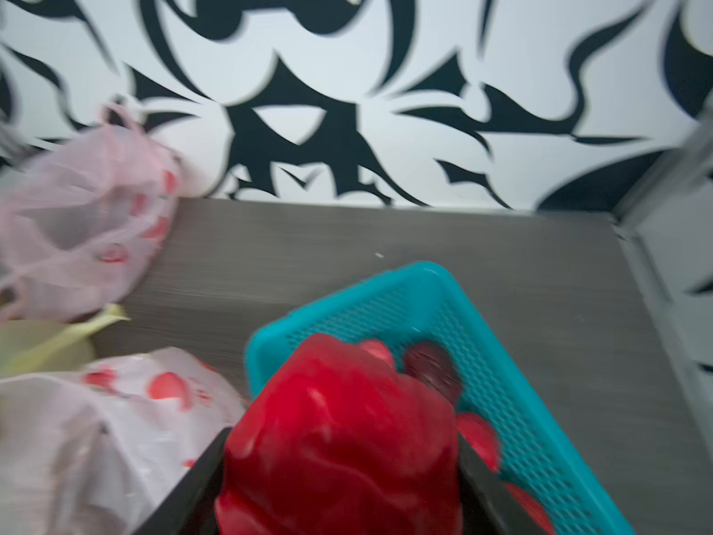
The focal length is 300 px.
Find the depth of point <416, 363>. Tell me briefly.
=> 37.4 centimetres from the camera.
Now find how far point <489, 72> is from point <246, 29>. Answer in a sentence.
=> It's about 33.0 centimetres.
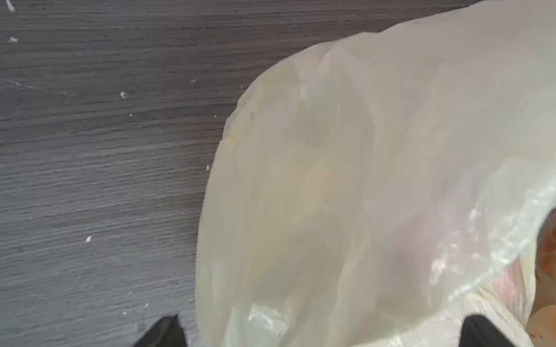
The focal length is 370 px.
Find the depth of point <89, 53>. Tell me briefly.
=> 20.0 centimetres from the camera.
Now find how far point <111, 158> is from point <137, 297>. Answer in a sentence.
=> It's about 7.2 centimetres.
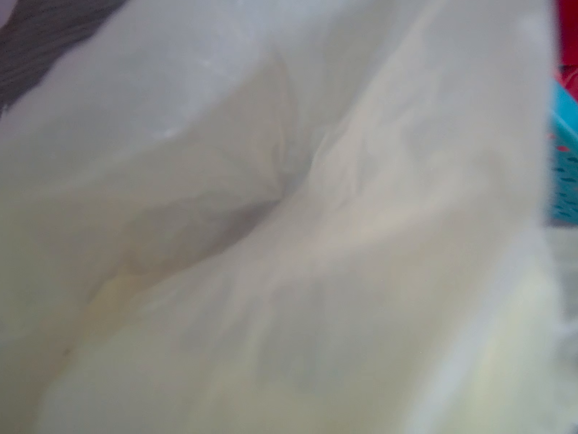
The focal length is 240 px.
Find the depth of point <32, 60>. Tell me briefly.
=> 13.1 centimetres from the camera.
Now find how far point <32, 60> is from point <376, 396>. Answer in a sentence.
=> It's about 21.9 centimetres.
